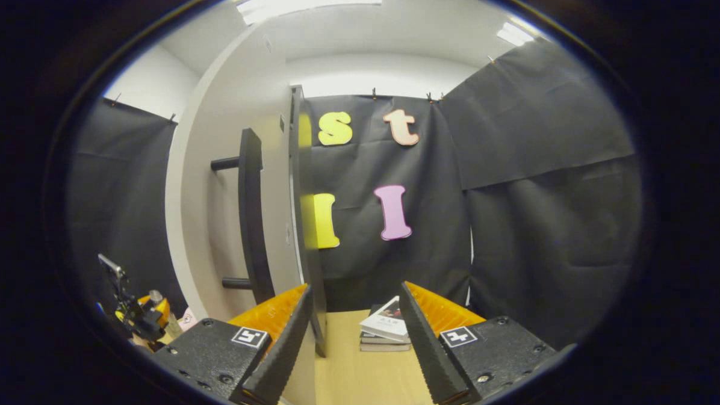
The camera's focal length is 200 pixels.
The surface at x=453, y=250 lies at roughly nine hundred nine millimetres from the camera.
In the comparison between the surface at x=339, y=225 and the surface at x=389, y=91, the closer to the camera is the surface at x=339, y=225.
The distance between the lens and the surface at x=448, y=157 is nine hundred seventy-three millimetres.
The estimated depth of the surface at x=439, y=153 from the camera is nine hundred eighty millimetres.
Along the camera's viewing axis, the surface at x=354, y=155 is nine hundred ninety millimetres out.
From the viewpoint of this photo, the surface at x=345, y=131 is nine hundred ninety-three millimetres away.
